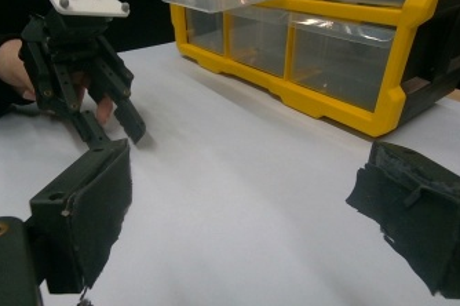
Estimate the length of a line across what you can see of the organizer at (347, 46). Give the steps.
Real span: about 37.9 cm
Edges: (185, 55), (459, 55)
Span in pixels = 459 - 185 = 274 px
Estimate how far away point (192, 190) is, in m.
0.245
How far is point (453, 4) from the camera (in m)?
0.241
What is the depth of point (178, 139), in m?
0.313
